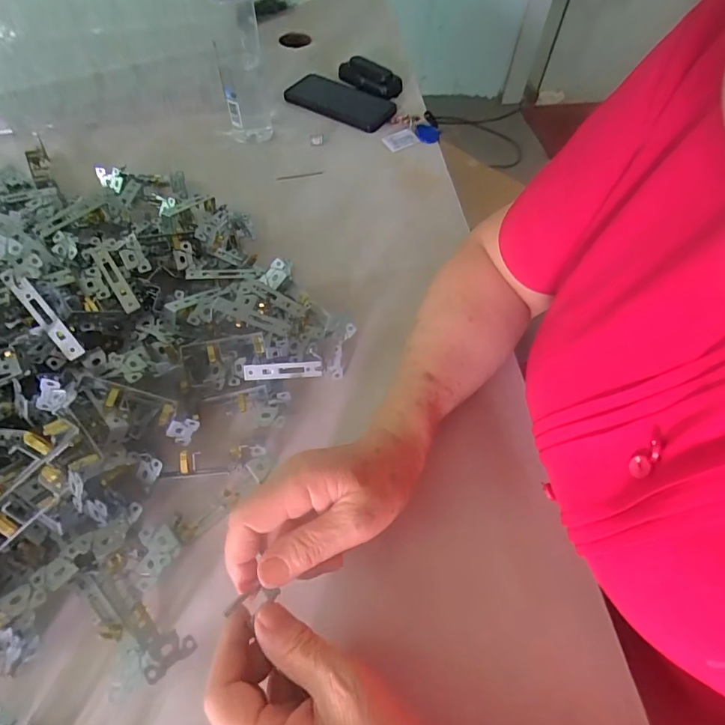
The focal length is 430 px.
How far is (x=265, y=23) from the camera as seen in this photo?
83.3 cm

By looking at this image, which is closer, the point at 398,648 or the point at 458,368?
the point at 398,648

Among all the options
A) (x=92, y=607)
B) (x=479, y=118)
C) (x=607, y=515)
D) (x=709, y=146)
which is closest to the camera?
(x=709, y=146)

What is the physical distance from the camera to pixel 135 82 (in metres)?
0.606

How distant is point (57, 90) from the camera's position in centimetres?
58.0

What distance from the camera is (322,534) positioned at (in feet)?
0.851

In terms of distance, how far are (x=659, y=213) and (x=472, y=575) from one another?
271 millimetres

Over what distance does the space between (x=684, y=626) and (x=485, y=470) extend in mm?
170

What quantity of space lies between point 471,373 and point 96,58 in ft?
2.038

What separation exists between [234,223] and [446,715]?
0.459 m

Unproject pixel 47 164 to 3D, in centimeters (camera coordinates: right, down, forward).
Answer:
(-41.6, -26.2, 57.5)

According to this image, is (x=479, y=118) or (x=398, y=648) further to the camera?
(x=479, y=118)

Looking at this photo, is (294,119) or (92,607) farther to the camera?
(294,119)

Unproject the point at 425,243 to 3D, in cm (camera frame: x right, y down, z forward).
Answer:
(7.6, -14.2, 52.0)

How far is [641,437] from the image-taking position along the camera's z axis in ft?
0.766

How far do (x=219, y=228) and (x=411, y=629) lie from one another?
0.408m

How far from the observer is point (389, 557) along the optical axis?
0.329 metres

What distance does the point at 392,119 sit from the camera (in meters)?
0.648

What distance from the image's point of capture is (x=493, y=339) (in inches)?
14.97

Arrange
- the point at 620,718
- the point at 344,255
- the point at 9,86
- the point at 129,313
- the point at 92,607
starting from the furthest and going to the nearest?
the point at 9,86, the point at 344,255, the point at 129,313, the point at 92,607, the point at 620,718

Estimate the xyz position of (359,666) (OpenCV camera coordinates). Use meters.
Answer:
(-0.002, 0.163, 0.234)

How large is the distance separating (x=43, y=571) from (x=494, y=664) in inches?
12.52

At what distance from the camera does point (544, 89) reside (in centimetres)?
219.5
